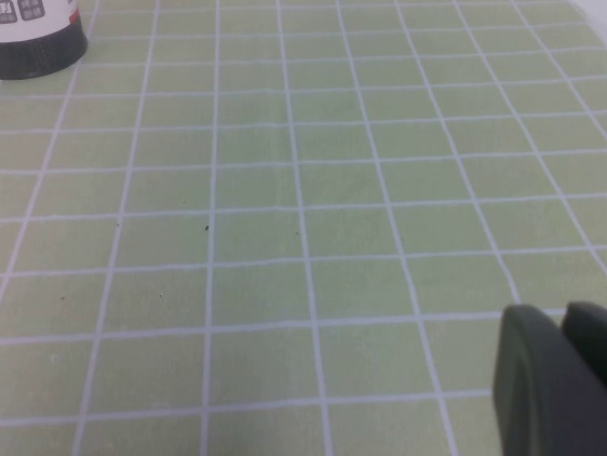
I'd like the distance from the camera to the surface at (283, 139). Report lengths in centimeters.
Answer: 41.8 cm
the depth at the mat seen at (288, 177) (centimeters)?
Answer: 38.9 cm
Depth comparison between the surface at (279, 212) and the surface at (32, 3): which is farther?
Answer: the surface at (32, 3)
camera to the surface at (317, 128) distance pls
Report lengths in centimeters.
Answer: 42.7 cm
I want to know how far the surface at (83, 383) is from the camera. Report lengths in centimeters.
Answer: 28.1 cm
